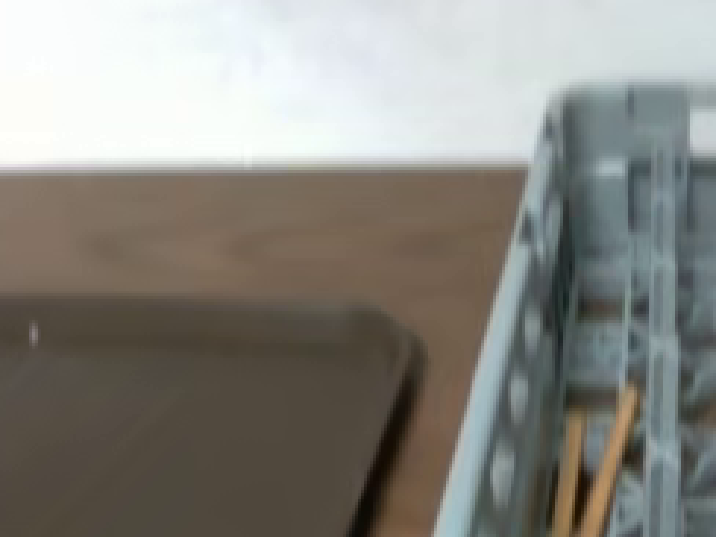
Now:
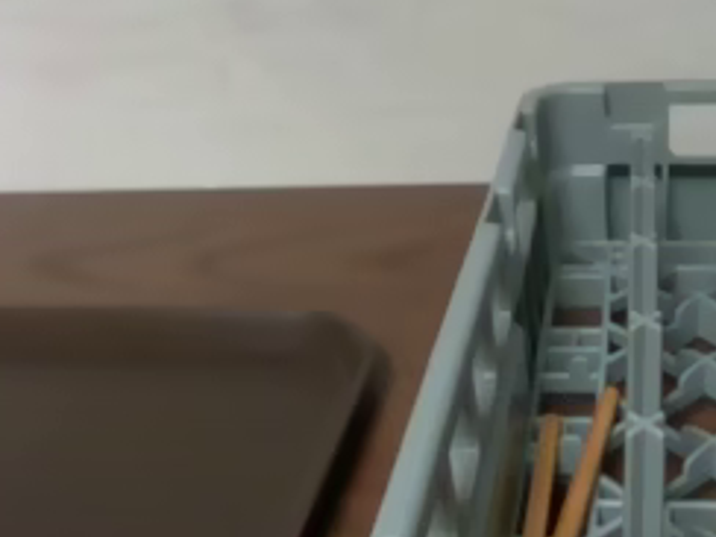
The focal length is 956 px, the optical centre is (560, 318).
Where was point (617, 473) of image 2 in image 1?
[636, 472]
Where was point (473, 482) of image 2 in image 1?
[510, 490]
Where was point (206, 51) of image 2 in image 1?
[244, 39]
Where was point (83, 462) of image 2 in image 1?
[148, 448]
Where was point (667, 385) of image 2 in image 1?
[684, 388]
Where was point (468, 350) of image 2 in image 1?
[505, 369]
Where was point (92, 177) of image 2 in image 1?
[135, 157]
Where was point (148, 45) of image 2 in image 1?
[188, 33]
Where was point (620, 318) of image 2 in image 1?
[641, 321]
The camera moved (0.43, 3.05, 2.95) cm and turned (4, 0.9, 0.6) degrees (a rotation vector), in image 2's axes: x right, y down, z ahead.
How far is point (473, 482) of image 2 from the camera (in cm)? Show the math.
Same point in image 1: (510, 490)
Lens distortion: small
Corrected for the turn = (510, 490) rotated by (-4, -0.9, -0.6) degrees = (496, 561)
Shift in y = 561 - 482 = 79 px
Pixels from centre = 561 - 318 = 243 px
Depth = (focal length * move down - pixels from centre * move ahead) / shift = (956 * 3.05 - 243 * 2.95) / 79 = (2915.8 - 716.85) / 79 = 2198.95 / 79 = 27.8 cm
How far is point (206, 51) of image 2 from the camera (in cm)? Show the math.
Same point in image 1: (244, 39)
Lens distortion: small
Corrected for the turn = (244, 39) rotated by (-4, -0.9, -0.6) degrees = (230, 112)
Shift in y = 112 - 51 = 61 px
Pixels from centre = 112 - 318 = -206 px
Depth = (focal length * move down - pixels from centre * move ahead) / shift = (956 * 3.05 - (-206) * 2.95) / 61 = (2915.8 - (-607.7)) / 61 = 3523.5 / 61 = 57.8 cm
